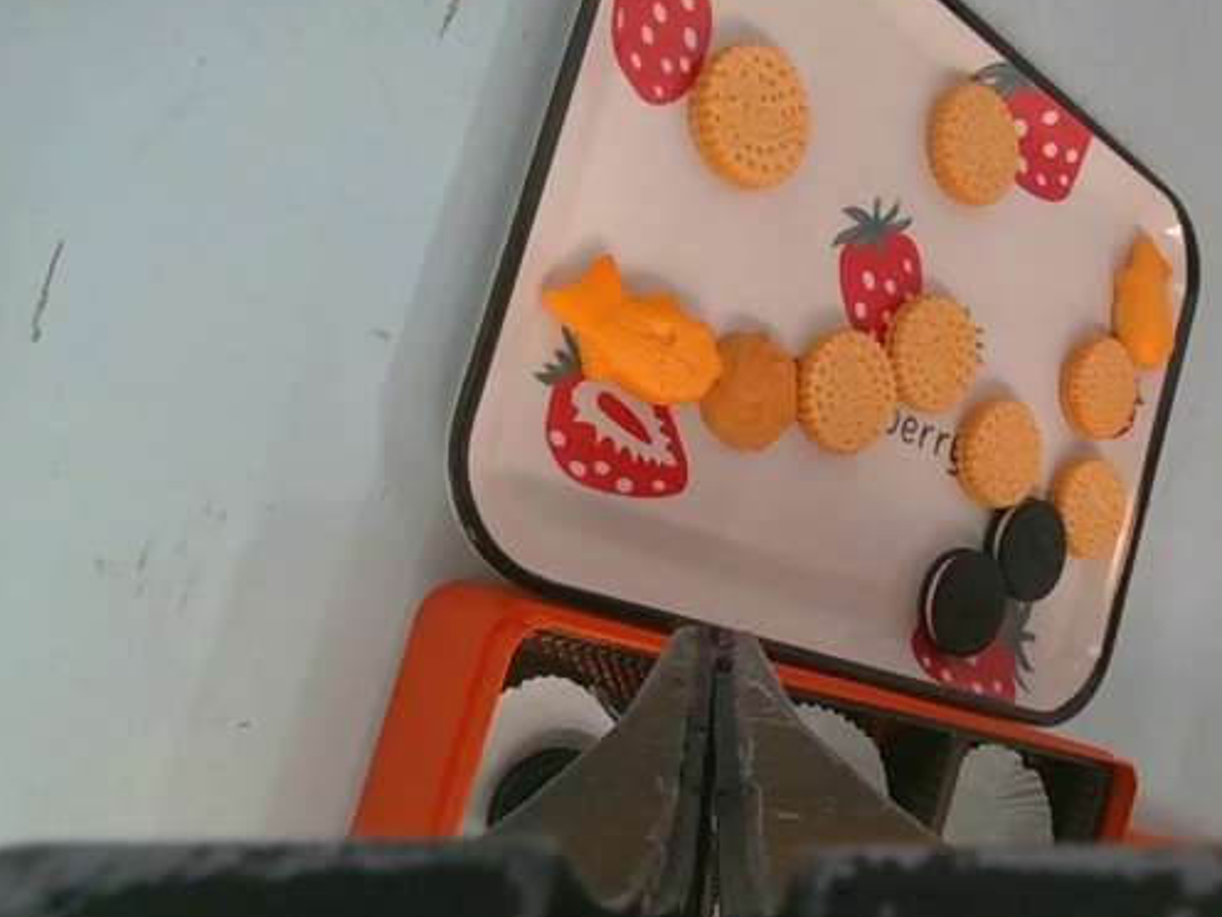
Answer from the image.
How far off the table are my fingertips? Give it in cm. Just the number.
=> 19.1
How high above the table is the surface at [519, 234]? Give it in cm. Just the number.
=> 1.6
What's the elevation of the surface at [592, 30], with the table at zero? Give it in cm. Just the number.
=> 1.6
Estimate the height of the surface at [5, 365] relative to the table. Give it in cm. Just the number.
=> 0.0
